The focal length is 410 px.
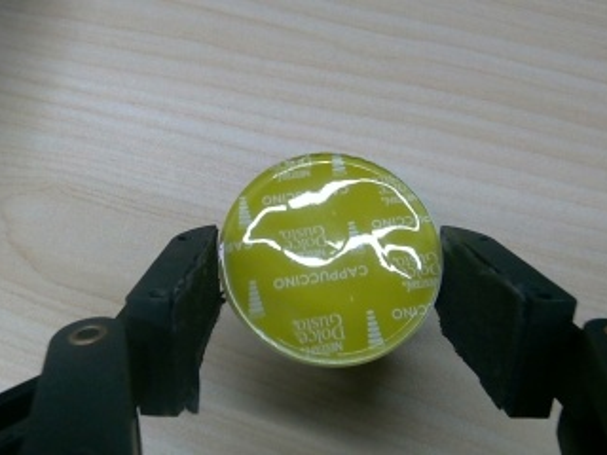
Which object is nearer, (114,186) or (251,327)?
(251,327)

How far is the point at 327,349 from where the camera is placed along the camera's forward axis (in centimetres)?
7.9

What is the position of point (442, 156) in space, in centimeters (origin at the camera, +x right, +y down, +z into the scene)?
(5.0, -2.6, 15.0)

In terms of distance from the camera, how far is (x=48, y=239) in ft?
0.440

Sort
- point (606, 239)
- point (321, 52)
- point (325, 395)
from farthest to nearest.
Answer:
point (321, 52), point (606, 239), point (325, 395)

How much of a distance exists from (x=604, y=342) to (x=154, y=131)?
143mm

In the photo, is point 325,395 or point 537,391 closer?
point 537,391

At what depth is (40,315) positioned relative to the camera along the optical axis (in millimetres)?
125

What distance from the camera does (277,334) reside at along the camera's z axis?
0.080 meters

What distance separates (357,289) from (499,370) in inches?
1.14

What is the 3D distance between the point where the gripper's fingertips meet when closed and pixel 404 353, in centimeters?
4.1

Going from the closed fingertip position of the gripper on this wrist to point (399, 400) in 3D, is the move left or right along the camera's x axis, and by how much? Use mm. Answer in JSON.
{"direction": "right", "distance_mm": 23}

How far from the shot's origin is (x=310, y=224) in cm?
8.4

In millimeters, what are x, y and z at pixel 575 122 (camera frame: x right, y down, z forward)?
(102, -39, 157)

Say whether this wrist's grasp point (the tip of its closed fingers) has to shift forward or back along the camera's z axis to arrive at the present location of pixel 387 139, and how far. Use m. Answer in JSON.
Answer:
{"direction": "forward", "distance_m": 0.039}

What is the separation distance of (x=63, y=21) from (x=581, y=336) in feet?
0.666

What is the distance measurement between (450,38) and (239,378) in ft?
0.500

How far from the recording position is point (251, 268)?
83 millimetres

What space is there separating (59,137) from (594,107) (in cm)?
20.1

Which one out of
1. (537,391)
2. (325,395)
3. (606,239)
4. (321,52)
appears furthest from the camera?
(321,52)

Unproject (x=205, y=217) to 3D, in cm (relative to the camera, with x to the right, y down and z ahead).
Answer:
(-3.3, -0.4, 13.9)

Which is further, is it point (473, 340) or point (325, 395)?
point (325, 395)

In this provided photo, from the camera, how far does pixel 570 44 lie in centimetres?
16.9

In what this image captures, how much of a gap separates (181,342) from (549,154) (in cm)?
14.4

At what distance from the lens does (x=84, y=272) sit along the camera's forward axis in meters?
0.131

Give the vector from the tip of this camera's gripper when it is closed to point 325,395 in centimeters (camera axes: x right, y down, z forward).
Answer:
(0.1, 4.1, 0.8)

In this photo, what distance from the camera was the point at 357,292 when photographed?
0.082m
